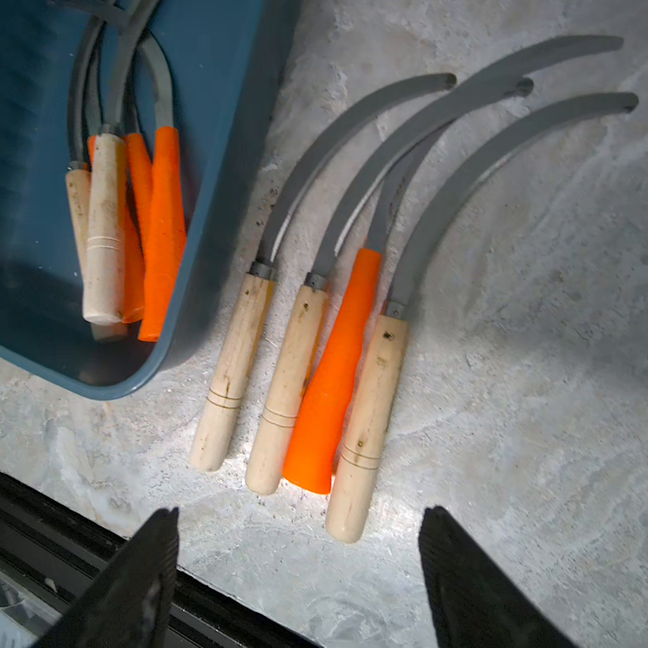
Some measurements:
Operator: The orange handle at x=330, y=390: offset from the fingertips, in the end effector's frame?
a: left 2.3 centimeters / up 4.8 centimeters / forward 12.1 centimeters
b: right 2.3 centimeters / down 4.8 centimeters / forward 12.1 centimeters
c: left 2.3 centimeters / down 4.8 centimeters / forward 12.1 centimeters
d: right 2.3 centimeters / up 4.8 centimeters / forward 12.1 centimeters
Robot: b
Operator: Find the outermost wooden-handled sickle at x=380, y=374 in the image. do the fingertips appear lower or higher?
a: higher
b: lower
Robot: b
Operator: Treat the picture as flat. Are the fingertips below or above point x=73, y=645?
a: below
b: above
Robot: b
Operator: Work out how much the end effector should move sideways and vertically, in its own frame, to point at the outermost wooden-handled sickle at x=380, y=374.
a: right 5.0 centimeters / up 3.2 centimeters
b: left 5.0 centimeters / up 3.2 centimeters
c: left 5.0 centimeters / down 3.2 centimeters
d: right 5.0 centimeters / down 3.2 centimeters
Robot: d
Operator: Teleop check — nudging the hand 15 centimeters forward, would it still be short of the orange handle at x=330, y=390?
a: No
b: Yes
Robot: a
